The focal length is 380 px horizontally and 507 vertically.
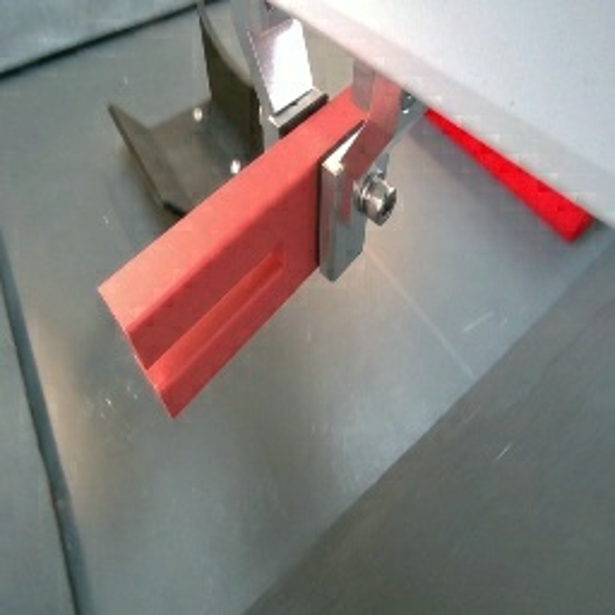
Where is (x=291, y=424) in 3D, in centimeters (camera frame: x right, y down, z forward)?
(-0.6, 5.6, 24.0)

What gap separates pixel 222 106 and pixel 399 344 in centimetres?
25.0

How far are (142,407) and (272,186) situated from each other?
0.589ft

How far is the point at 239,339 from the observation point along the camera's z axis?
0.128 metres

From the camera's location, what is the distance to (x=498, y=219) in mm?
323

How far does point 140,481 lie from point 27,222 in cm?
21.7

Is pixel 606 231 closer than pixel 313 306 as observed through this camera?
No

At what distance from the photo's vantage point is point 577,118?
0.179 feet

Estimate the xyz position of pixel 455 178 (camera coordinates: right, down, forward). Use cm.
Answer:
(14.4, -9.0, 34.7)

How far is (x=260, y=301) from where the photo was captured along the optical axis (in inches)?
5.03

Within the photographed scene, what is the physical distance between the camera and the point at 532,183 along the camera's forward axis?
0.320 metres

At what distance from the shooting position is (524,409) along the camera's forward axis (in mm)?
201

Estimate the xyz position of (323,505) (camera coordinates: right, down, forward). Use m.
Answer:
(0.013, 0.086, 0.217)

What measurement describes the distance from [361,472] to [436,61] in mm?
192

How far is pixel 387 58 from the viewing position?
2.96 inches

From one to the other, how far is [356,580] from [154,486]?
12.5cm

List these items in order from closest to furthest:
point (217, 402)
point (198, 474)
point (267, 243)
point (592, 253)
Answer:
point (267, 243) → point (198, 474) → point (217, 402) → point (592, 253)

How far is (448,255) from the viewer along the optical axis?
0.305 m

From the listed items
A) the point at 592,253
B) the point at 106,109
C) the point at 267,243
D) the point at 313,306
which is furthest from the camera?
the point at 106,109

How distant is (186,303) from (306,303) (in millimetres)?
185

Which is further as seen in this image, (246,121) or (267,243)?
(246,121)

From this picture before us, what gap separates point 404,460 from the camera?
0.718 feet

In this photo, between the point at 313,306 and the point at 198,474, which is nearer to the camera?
the point at 198,474
